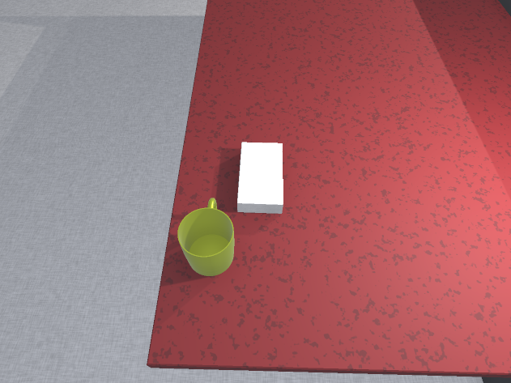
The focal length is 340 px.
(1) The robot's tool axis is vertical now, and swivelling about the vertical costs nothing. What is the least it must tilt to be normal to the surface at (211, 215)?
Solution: 89 degrees
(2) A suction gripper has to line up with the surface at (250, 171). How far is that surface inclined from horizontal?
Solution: 0 degrees
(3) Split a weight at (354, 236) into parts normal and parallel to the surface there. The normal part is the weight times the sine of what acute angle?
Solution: 90 degrees
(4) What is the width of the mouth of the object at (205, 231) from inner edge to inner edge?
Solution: 8cm
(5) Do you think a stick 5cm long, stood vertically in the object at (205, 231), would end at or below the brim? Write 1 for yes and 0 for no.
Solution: 1
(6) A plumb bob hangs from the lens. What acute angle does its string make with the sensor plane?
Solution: 54 degrees
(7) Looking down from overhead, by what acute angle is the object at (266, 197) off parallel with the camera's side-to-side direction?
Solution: 88 degrees
